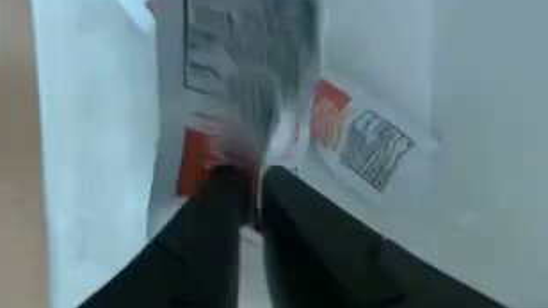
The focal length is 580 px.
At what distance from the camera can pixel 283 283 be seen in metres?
0.090

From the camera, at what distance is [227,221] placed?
0.081 m

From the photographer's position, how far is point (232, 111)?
0.361 feet

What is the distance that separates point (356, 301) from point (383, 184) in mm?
143

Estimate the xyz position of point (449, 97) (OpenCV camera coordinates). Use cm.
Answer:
(5.7, -1.9, 19.7)

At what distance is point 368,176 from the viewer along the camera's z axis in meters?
0.201

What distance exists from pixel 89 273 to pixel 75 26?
78mm

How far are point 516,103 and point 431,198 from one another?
0.163ft

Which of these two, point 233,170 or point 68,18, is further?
point 68,18

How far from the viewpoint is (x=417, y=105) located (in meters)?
0.202

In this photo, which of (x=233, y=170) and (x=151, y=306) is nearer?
(x=151, y=306)

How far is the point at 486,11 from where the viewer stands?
17.6cm

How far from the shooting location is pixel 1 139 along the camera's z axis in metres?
0.169

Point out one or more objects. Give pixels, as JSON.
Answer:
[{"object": "blurred packet", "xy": [228, 49]}]

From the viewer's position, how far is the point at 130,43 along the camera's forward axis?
170mm

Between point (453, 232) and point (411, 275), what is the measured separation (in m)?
0.149

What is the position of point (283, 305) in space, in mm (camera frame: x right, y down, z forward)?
(1, 23, 91)

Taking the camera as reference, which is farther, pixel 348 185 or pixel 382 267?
pixel 348 185
